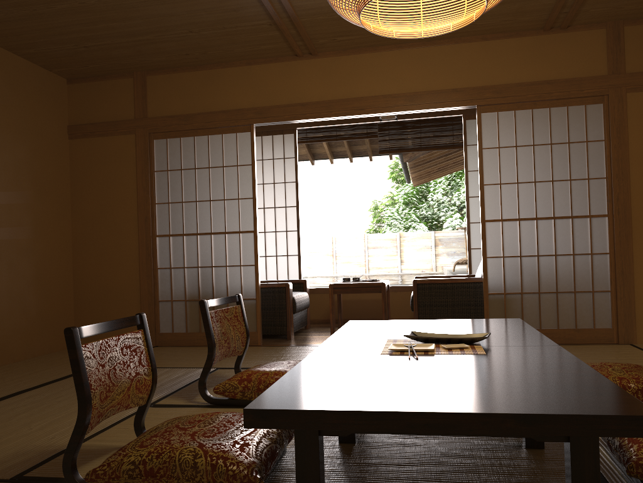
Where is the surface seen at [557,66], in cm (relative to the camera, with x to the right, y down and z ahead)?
(187, -147, 440)

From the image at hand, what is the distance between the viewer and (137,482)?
172 cm

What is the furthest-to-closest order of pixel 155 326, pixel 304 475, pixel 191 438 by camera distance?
pixel 155 326 > pixel 191 438 > pixel 304 475

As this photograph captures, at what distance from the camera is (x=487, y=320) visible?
317cm

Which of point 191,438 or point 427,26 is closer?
point 191,438

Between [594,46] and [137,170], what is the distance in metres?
3.97

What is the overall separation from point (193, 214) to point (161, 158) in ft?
3.56

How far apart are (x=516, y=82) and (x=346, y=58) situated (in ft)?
4.60

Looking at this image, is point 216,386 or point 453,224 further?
point 453,224

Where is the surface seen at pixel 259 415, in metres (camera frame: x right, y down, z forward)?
(-0.16, 0.42, 1.44)

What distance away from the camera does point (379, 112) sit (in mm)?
4663

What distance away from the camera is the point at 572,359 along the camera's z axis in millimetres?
1948

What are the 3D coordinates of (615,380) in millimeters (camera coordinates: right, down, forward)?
(1307, 566, 2473)

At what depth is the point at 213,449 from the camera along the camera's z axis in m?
1.75

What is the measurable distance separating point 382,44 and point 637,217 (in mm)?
2443

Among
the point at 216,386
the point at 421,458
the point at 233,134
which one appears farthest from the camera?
the point at 233,134

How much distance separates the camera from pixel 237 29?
423 cm

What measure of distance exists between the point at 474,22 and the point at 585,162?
13.9 ft

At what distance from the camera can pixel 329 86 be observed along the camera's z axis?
475 centimetres

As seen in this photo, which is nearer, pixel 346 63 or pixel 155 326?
pixel 346 63

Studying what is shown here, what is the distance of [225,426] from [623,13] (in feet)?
13.7

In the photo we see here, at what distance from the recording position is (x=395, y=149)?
637 cm

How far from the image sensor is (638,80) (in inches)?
168
